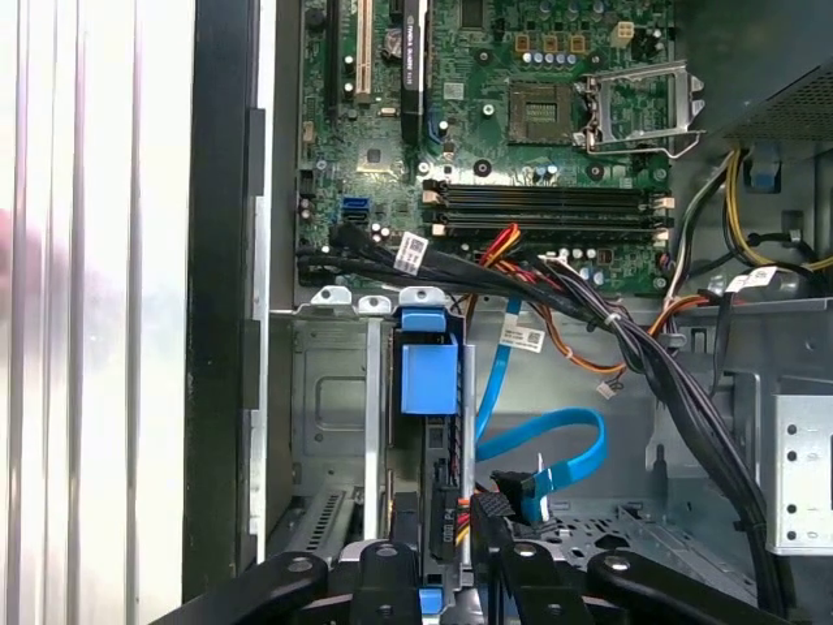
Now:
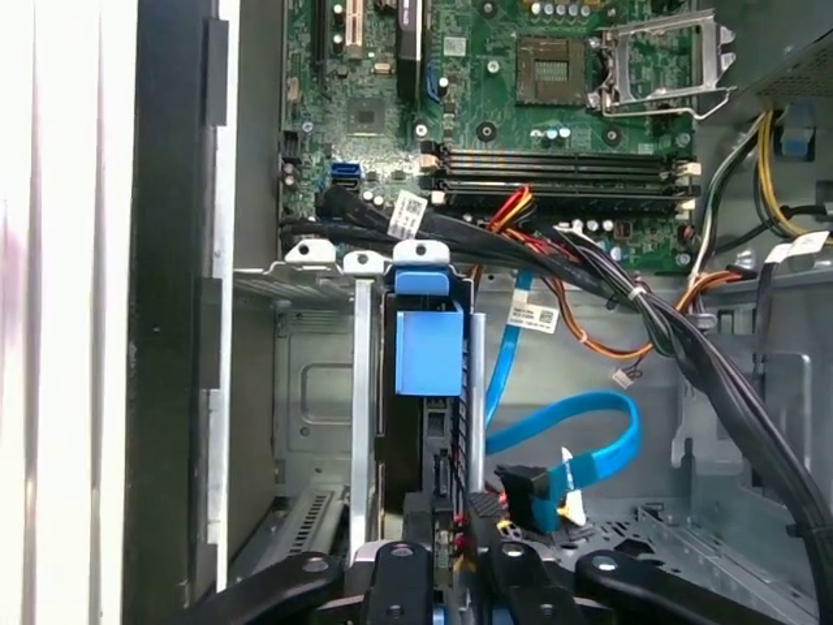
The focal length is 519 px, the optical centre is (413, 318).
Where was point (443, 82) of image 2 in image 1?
[443, 125]
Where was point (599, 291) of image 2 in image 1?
[580, 315]
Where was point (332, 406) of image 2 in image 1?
[344, 415]
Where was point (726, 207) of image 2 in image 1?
[701, 235]
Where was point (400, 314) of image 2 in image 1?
[405, 347]
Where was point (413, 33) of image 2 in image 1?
[415, 91]
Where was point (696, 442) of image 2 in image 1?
[667, 448]
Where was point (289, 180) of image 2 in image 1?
[305, 213]
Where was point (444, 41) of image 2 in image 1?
[444, 86]
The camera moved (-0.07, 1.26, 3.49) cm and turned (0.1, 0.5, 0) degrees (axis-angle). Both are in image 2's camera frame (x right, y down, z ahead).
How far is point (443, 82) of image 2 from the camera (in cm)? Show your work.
Match in image 1: (443, 125)
Lens distortion: small
With the camera's turn undone = (443, 125) rotated by (-0.1, -0.5, 0) degrees = (438, 126)
Parallax in y = 126 - 82 = 44 px
Pixels from centre = 126 - 318 = -192 px
Depth = (focal length × move down - pixels from centre × move ahead) / parallax = (519 × 1.26 - (-192) × 3.49) / 44 = (653.94 - (-670.08)) / 44 = 1324.02 / 44 = 30.1 cm
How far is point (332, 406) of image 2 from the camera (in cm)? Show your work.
Match in image 1: (344, 415)
Lens distortion: small
With the camera's turn undone = (344, 415) rotated by (-0.1, -0.5, 0) degrees = (339, 416)
Parallax in y = 416 - 406 = 10 px
Pixels from centre = 416 - 318 = 98 px
Depth = (focal length × move down - pixels from centre × move ahead) / parallax = (519 × 1.26 - 98 × 3.49) / 10 = (653.94 - 342.02) / 10 = 311.92 / 10 = 31.2 cm
